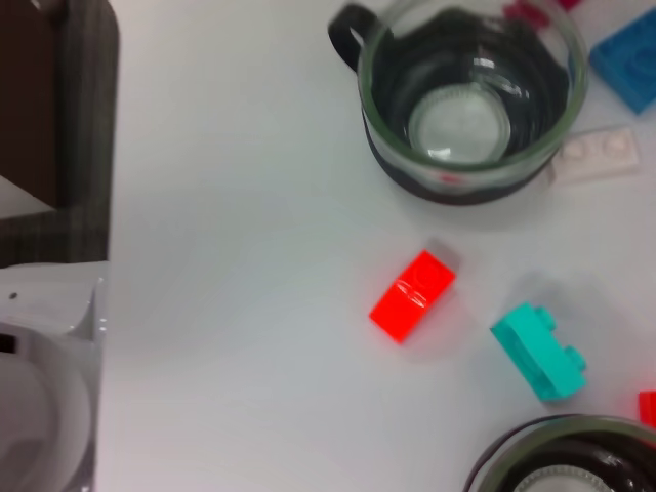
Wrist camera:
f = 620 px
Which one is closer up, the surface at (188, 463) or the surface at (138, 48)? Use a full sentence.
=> In the depth comparison of the surface at (188, 463) and the surface at (138, 48), the closer one is the surface at (188, 463).
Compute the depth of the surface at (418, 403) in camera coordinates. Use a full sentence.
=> In camera coordinates, the surface at (418, 403) has a depth of 23.7cm.
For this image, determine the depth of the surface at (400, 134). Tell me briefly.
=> The camera is separated from the surface at (400, 134) by 25.8cm.
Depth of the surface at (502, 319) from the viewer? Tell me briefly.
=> The depth of the surface at (502, 319) is 24.1cm.
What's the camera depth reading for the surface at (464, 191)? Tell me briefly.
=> The camera is separated from the surface at (464, 191) by 23.4cm.
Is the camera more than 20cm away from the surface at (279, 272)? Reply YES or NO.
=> YES
